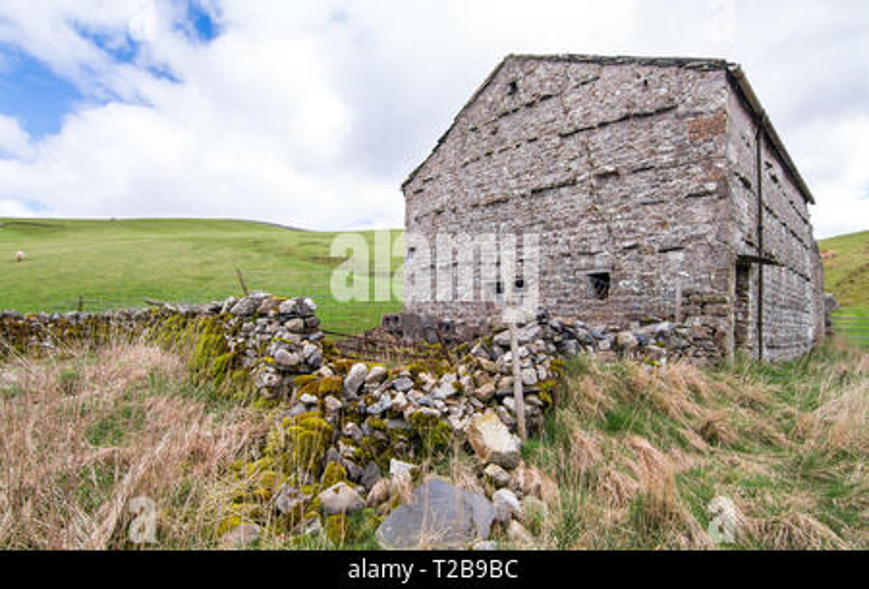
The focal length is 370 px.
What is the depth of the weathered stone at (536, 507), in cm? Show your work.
Edges: (527, 495), (527, 523)
Actual span ≈ 22.2 cm
Span in the image = 523 − 495 = 28 px
Distance = focal length × actual span / span in the image = 370 × 22.2 / 28 = 293.4 cm
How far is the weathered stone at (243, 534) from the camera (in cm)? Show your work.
Edges: (221, 536), (261, 536)
Actual span ≈ 25.4 cm
Span in the image = 261 − 221 = 40 px
Distance = focal length × actual span / span in the image = 370 × 25.4 / 40 = 234.9 cm
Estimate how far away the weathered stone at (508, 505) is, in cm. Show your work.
Edges: (506, 488), (506, 522)
Actual span ≈ 26.7 cm
Span in the image = 522 − 488 = 34 px
Distance = focal length × actual span / span in the image = 370 × 26.7 / 34 = 290.6 cm
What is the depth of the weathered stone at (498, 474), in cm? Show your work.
Edges: (485, 467), (509, 485)
Actual span ≈ 27.0 cm
Span in the image = √((509 − 485)² + (485 − 467)²) = 30 px
Distance = focal length × actual span / span in the image = 370 × 27.0 / 30 = 333.0 cm
